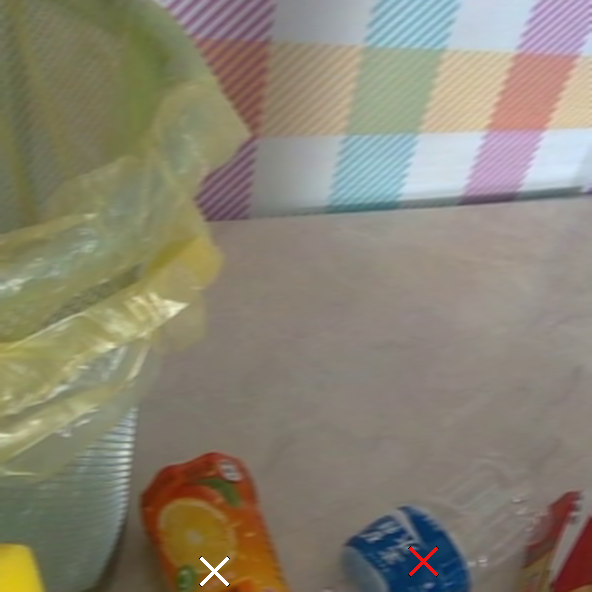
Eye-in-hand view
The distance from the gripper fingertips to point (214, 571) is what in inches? Distance is 10.3 inches.
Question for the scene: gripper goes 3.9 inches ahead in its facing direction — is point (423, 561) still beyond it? yes
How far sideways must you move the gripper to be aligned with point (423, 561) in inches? Probably 1.3 inches to the right.
